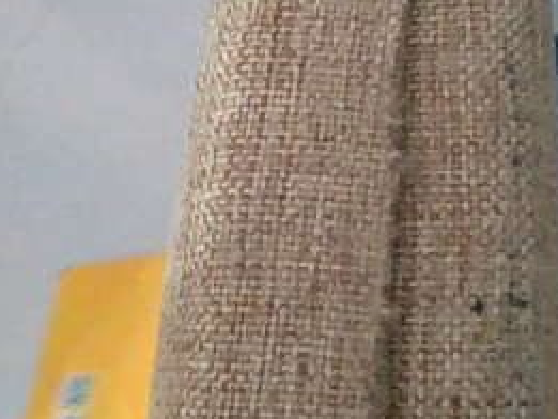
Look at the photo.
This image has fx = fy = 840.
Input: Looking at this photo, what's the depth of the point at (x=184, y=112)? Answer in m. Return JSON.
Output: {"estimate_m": 0.443}
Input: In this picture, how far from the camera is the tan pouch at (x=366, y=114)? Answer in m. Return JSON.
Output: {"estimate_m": 0.064}
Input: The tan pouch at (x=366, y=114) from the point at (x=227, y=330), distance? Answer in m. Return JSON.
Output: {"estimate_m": 0.019}
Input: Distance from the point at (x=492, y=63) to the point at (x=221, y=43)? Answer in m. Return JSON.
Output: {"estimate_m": 0.022}
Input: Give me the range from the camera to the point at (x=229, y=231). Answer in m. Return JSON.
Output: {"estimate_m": 0.064}
